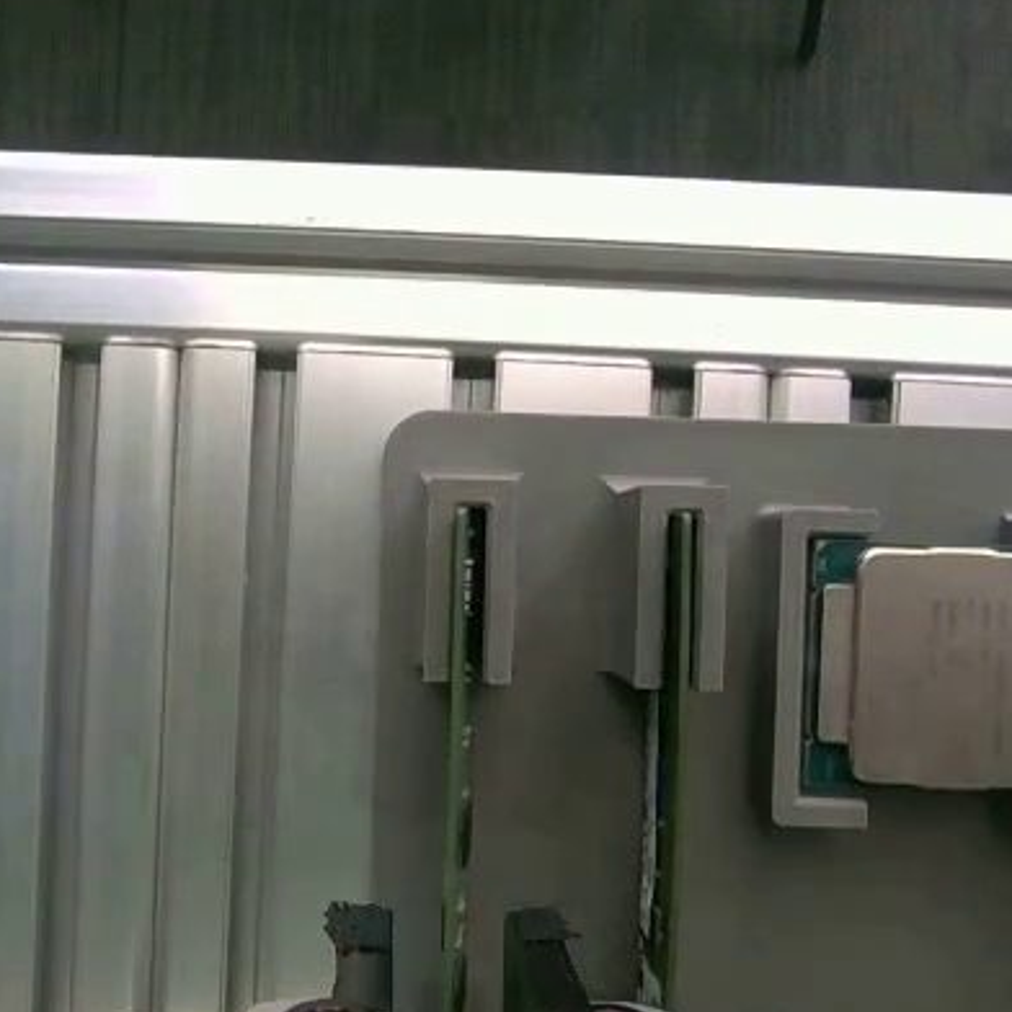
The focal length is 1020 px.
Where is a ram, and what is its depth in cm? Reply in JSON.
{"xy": [458, 755], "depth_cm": 17.5}
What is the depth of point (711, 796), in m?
0.194
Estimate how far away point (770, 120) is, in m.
1.042
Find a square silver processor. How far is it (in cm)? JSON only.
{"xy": [964, 669], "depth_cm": 18.1}
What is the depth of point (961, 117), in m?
1.046
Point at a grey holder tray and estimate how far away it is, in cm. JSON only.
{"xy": [607, 835], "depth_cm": 19.5}
